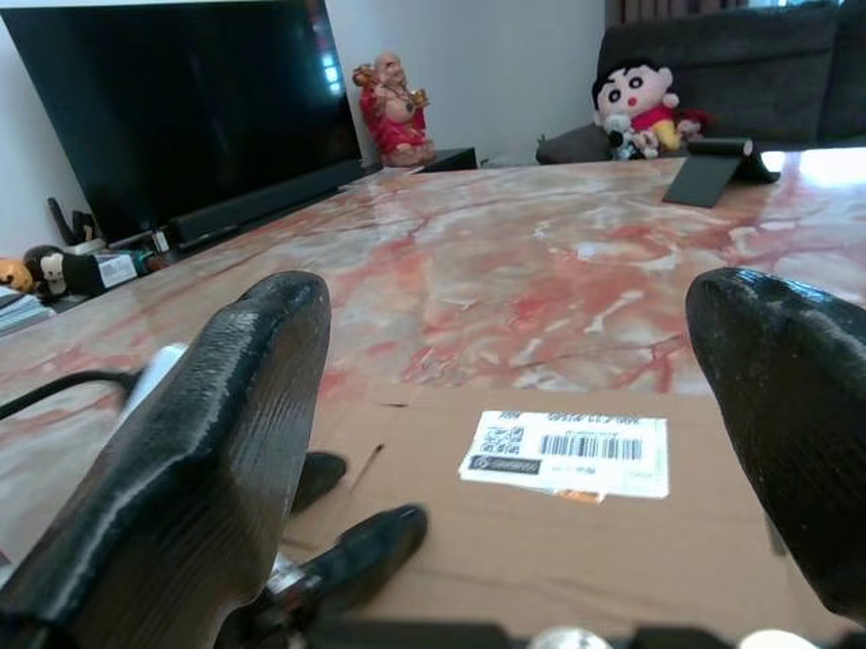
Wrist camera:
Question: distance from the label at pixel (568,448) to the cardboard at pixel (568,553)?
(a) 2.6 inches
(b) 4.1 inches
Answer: (a)

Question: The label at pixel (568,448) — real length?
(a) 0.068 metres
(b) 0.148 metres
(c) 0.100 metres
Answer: (c)

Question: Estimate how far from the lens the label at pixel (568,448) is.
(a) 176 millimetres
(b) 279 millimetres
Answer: (b)

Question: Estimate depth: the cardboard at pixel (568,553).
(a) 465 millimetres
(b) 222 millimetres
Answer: (b)

